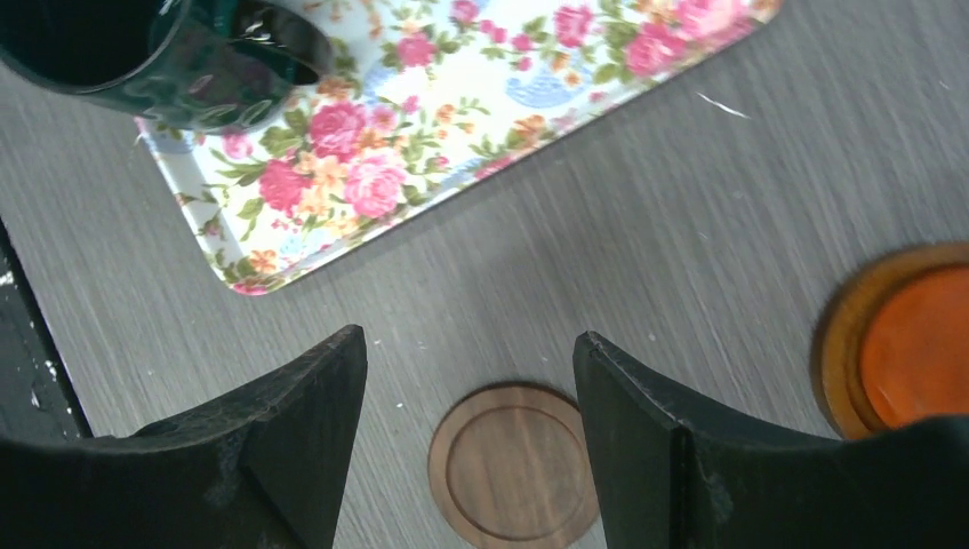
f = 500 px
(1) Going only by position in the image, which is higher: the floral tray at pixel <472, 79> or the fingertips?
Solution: The floral tray at pixel <472, 79>
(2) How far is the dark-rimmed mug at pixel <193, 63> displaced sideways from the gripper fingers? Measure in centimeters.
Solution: Left by 9.9 centimeters
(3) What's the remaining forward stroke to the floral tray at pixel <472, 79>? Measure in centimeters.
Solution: 14.6 centimeters
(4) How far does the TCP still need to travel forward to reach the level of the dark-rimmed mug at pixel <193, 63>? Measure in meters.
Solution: 0.091 meters
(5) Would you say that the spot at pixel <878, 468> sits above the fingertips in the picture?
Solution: No
